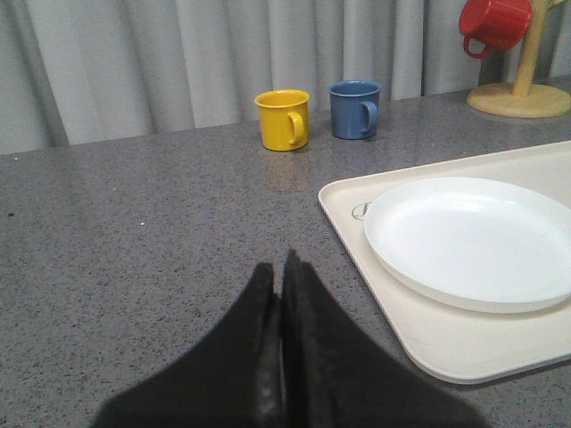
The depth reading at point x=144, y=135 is 71.1 centimetres.
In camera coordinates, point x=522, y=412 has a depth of 25.3 centimetres.
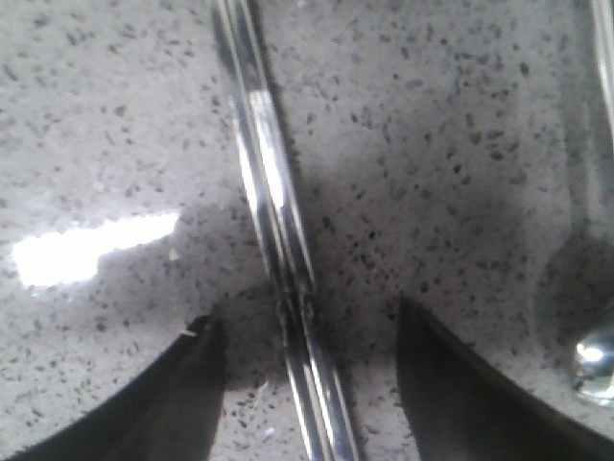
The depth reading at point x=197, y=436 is 9.3 centimetres.
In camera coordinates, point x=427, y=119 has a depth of 11.5 centimetres.
